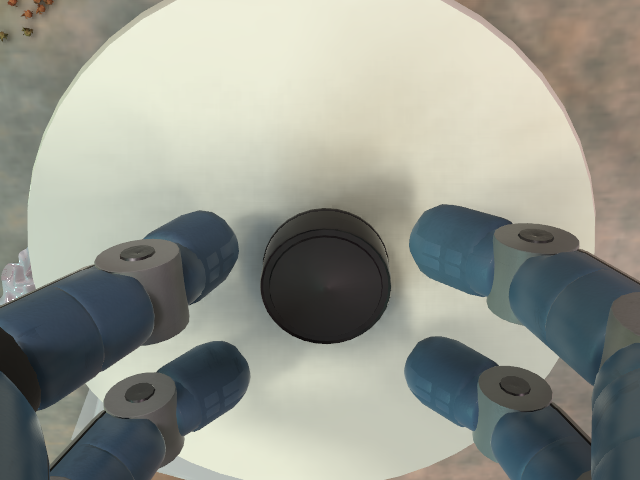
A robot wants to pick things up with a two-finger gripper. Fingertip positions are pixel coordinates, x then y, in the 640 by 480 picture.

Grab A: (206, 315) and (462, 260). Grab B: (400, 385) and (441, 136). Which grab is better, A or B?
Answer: A

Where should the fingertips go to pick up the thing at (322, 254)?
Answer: [[230, 271], [426, 270]]

